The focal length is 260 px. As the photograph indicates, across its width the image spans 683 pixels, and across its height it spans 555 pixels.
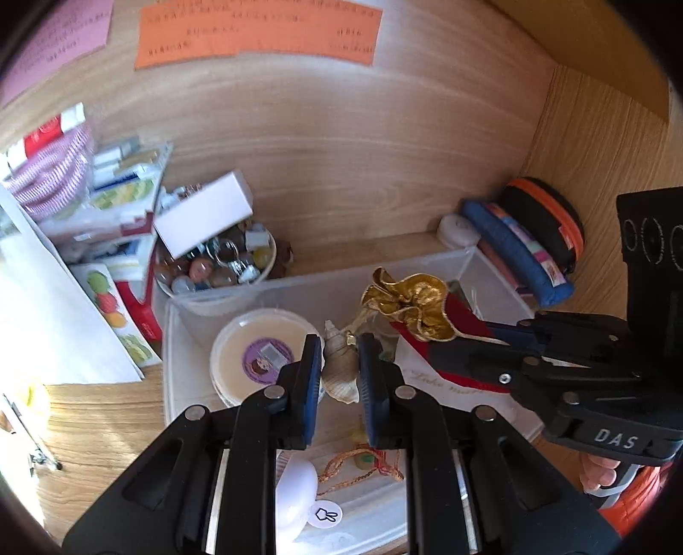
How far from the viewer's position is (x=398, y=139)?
9.21 inches

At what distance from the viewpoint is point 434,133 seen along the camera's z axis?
24.1 centimetres

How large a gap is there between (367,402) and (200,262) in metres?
0.149

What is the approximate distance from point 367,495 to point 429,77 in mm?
358

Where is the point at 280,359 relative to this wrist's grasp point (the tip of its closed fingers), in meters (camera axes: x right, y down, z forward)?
(-0.031, 0.005, 0.001)

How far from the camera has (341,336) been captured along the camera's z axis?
0.131 metres

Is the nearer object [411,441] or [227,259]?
[411,441]

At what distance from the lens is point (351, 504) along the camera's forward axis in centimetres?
12.5

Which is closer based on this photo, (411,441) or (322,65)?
(411,441)

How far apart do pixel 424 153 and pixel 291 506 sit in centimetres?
32.1

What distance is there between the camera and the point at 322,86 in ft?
0.564

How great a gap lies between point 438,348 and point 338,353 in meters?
0.049

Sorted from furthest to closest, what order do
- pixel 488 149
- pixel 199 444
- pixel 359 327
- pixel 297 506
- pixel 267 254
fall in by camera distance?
pixel 488 149
pixel 267 254
pixel 359 327
pixel 297 506
pixel 199 444

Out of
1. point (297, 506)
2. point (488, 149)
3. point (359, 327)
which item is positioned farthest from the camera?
point (488, 149)

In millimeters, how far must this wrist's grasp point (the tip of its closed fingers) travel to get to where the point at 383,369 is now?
42

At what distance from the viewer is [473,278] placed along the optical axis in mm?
221

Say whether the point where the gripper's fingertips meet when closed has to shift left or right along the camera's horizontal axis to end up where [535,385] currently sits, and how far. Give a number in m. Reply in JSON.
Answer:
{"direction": "right", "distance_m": 0.075}

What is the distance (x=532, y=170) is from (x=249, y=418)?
481 millimetres

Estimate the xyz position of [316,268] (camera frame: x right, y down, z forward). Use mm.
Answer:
(-26, -16, 276)

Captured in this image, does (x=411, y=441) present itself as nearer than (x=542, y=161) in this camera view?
Yes

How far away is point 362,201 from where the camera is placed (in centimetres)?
27.6

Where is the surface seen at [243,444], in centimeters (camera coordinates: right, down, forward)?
(-2.5, 4.2, 5.6)

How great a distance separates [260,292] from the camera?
15.5 centimetres

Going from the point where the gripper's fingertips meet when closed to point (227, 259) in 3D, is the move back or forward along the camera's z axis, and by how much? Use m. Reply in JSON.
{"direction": "forward", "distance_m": 0.047}

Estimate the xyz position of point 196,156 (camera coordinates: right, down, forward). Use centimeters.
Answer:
(-11.8, -10.5, 17.3)

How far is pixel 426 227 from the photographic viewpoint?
0.348 metres

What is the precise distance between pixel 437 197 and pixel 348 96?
18.3 cm
